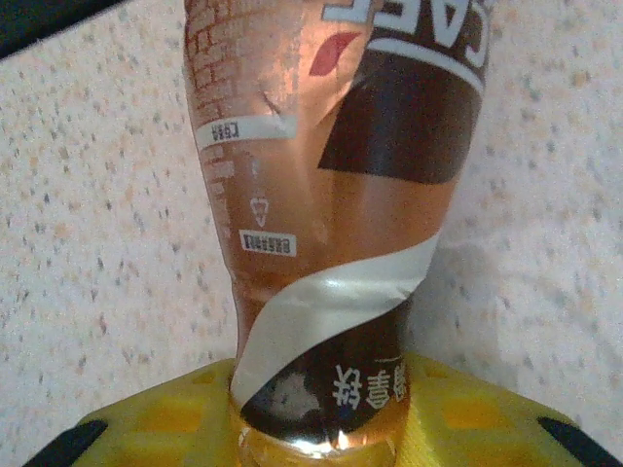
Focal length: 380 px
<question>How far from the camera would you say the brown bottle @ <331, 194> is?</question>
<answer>5.9 centimetres</answer>
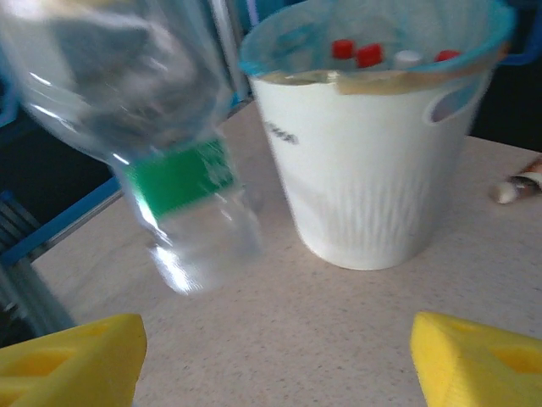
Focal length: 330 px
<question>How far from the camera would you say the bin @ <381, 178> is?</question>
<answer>33.3 centimetres</answer>
